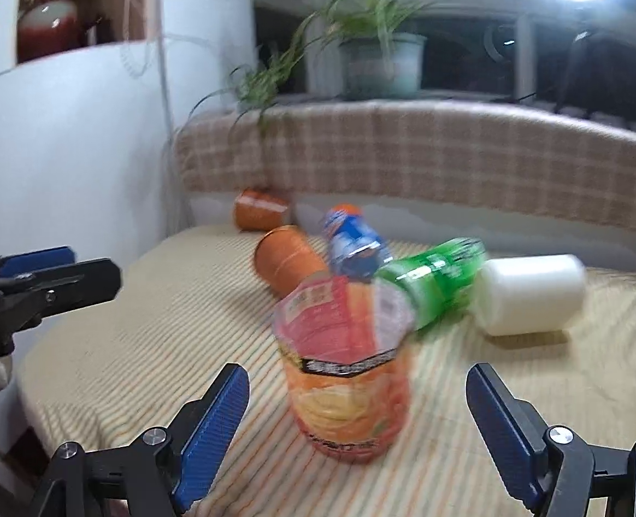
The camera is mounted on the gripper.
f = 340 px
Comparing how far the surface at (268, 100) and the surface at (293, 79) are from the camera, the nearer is the surface at (268, 100).
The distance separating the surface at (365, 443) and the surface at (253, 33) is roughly 0.978 m.
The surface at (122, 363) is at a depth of 0.295 m.
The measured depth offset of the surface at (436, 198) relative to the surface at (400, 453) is 0.239 m.
